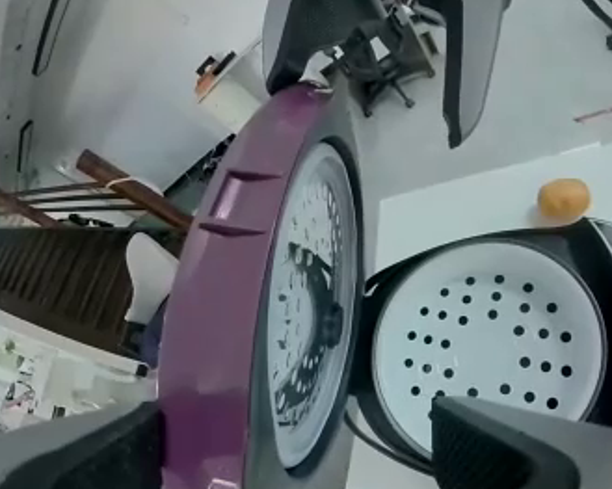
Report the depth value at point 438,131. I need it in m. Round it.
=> I'd say 1.7 m.
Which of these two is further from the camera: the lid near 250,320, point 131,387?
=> Point 131,387 lies farther out.
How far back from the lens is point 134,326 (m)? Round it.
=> Close to 1.1 m.
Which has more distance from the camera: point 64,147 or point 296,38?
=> Point 64,147, I'd say.
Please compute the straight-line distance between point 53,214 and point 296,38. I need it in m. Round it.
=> approx 4.4 m
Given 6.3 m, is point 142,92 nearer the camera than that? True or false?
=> true
